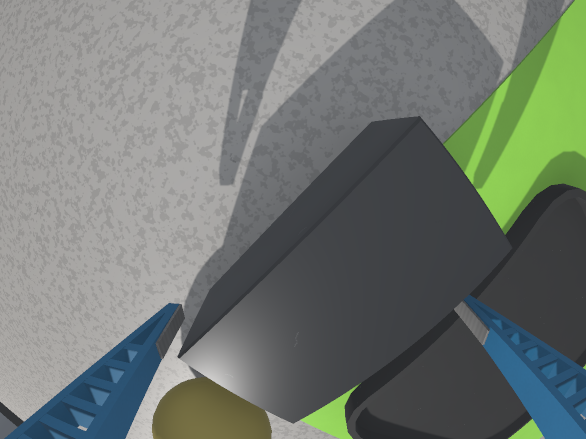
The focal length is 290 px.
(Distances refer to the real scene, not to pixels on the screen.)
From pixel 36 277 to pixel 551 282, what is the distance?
34.6 centimetres

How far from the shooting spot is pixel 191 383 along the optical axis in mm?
128

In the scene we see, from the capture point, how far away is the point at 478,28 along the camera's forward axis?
3.89 inches

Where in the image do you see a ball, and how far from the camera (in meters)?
[209,420], 0.107 meters

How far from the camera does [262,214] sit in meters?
0.127

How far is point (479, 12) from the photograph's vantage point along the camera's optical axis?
0.315 feet

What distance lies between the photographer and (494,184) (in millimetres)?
120

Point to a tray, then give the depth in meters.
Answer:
(460, 372), 0.154 meters

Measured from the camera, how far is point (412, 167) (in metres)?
0.069

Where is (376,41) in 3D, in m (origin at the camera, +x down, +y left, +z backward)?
(-0.076, -0.035, -0.104)

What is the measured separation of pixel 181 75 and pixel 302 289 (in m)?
0.101

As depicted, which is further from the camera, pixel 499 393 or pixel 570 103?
pixel 499 393

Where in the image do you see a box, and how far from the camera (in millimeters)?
(347,274), 78 millimeters

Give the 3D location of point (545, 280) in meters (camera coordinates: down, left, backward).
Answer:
(0.041, -0.163, -0.134)

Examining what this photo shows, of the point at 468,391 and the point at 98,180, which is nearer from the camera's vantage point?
the point at 98,180

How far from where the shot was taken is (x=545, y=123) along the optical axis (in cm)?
10.9

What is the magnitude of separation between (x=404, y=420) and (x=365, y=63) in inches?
9.03

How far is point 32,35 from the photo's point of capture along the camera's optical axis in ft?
0.313
